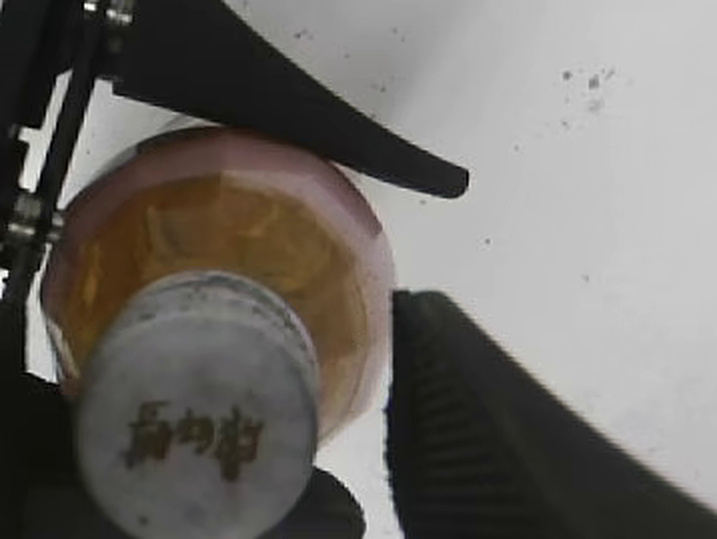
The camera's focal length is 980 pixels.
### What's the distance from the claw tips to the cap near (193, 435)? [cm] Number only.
0.8

